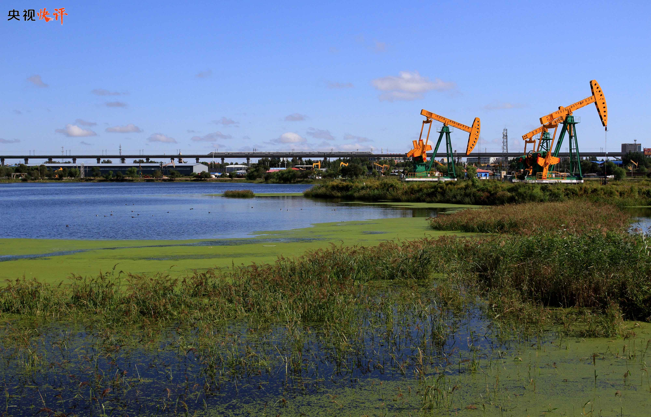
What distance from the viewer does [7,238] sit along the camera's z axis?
22.0 metres

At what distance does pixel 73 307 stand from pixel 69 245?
10848mm

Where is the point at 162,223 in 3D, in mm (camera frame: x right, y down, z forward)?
(-8808, 811, 28750)

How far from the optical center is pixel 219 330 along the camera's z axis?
817 centimetres

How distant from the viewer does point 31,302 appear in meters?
9.31

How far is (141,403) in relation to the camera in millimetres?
5793

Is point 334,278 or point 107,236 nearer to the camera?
point 334,278

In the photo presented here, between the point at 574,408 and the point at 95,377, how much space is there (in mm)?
5401

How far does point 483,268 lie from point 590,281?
2.77 m

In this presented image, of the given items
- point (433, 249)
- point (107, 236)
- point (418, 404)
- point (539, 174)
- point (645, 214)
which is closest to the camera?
point (418, 404)

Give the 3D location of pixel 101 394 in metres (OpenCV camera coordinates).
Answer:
(-2.48, 2.06, 5.88)

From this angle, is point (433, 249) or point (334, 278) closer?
point (334, 278)

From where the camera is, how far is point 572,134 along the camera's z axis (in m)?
53.9

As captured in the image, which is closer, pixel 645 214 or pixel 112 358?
pixel 112 358

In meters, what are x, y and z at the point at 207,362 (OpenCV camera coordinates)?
(-1.53, 1.99, 6.87)

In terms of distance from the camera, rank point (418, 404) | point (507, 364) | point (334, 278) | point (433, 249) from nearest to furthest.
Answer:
point (418, 404), point (507, 364), point (334, 278), point (433, 249)

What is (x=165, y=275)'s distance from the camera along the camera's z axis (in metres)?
12.1

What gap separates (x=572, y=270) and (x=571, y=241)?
1.41 metres

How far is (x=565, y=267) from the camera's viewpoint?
9.81 m

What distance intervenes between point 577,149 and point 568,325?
49205 millimetres

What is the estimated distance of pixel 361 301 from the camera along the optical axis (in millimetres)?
9578

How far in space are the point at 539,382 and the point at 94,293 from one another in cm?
750

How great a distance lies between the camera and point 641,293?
846 cm
